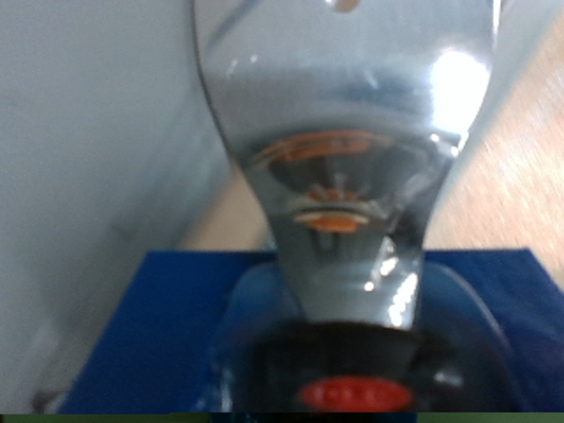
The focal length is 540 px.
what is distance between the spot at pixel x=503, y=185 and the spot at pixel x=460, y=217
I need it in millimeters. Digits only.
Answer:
29
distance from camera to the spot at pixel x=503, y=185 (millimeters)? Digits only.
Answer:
309
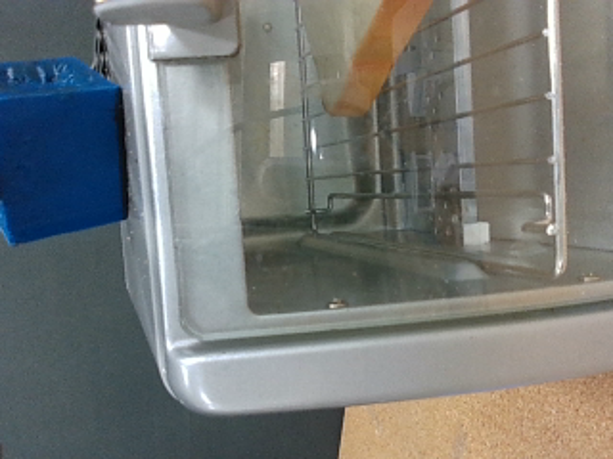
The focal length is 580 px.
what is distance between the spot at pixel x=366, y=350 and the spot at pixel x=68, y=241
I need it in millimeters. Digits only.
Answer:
461
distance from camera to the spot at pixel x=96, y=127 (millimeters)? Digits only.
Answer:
190
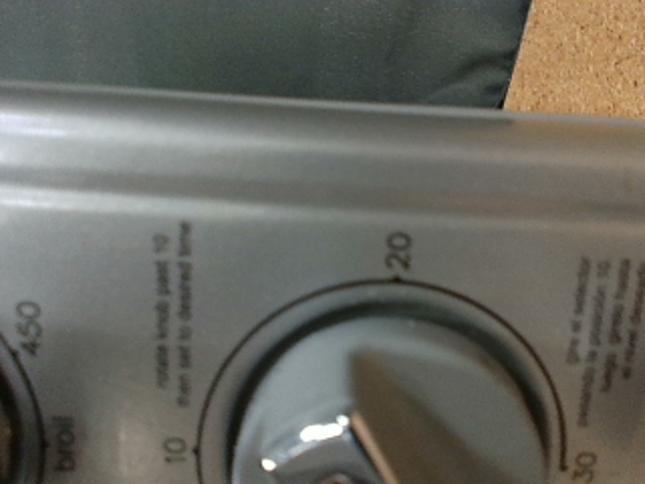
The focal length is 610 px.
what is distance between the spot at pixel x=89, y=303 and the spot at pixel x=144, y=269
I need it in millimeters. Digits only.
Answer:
7
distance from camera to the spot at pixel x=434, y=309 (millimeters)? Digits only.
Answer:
70
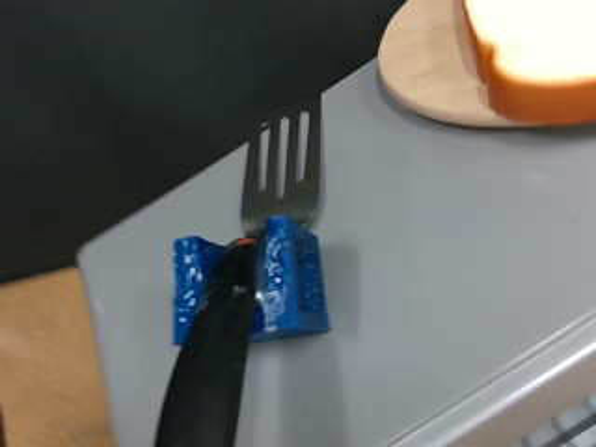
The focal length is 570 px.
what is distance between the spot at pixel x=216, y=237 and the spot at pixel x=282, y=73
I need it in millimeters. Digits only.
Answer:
238
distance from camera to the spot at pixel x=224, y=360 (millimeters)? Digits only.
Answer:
174
